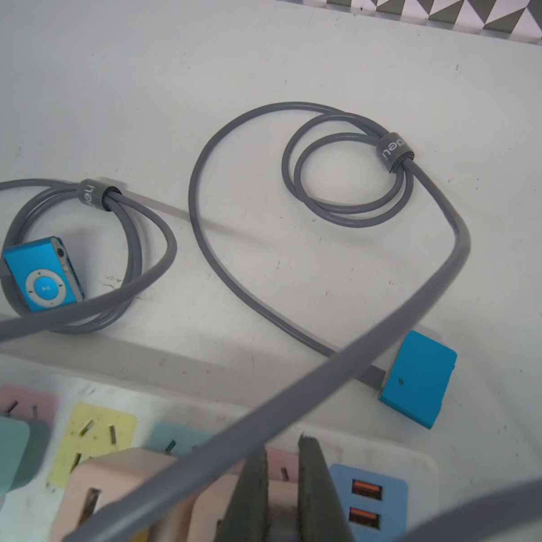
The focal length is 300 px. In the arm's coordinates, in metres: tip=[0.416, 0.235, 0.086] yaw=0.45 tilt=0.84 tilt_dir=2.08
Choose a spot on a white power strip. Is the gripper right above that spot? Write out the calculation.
White power strip: at (397, 454)
Going straight down, the gripper lands at: (282, 436)
Gap right in the picture ≈ 0.056 m
Gap up in the picture ≈ -0.005 m
Picture right, in the arm's axes = (cos(yaw), sin(yaw)) = (cos(0.45), sin(0.45)) = (0.900, 0.435)
Picture up, in the arm's axes = (-sin(yaw), cos(yaw)) = (-0.435, 0.900)
Move = gap right × picture right + gap up × picture up = 0.056 × (0.900, 0.435) + (-0.005) × (-0.435, 0.900) = (0.053, 0.020) m
Target = tip + move = (0.416, 0.235) + (0.053, 0.020) = (0.469, 0.255) m
Distance to move = √(0.053² + 0.020²) = 0.057 m
Lined up (within 0.02 m)? 0.057 ≥ 0.02, so no
